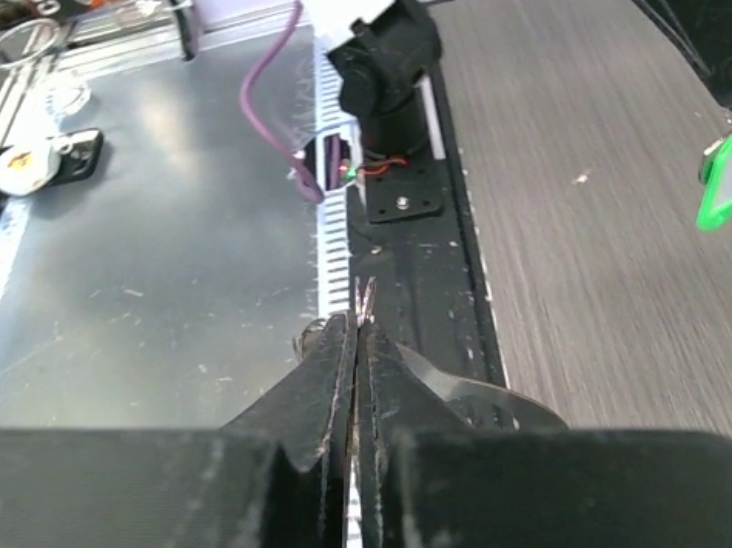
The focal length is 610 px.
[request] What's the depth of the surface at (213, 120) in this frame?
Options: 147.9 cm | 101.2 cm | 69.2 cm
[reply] 69.2 cm
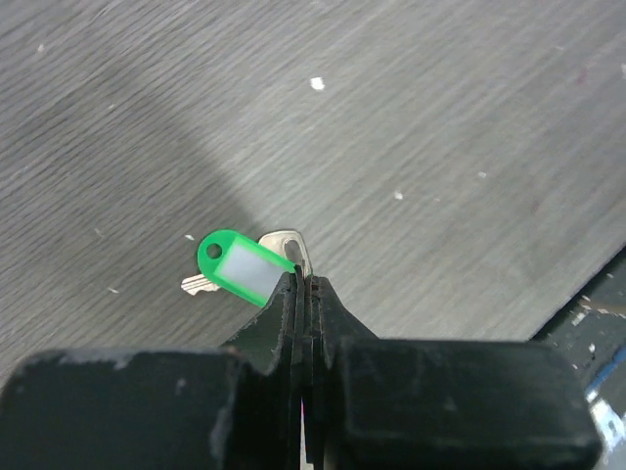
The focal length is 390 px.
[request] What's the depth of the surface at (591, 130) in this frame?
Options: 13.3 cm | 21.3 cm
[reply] 21.3 cm
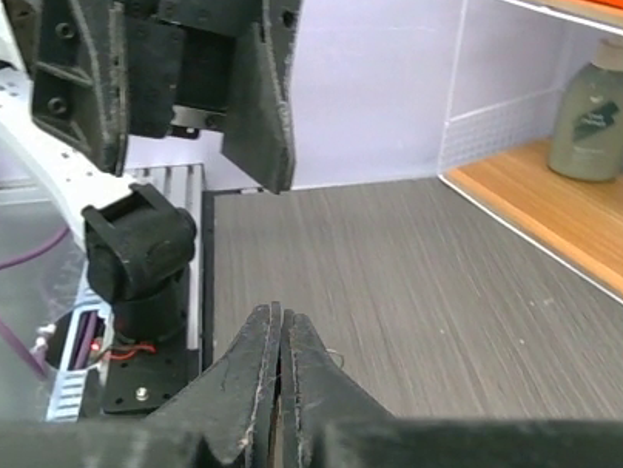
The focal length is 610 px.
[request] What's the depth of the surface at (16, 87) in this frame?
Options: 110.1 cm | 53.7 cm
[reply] 53.7 cm
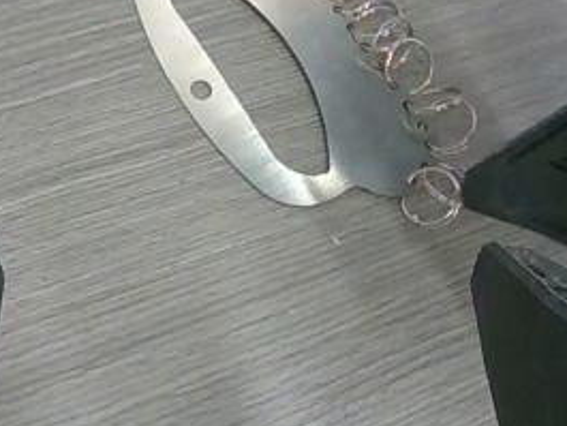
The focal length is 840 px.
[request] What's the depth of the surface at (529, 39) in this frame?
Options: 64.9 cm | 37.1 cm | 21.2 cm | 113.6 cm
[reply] 37.1 cm
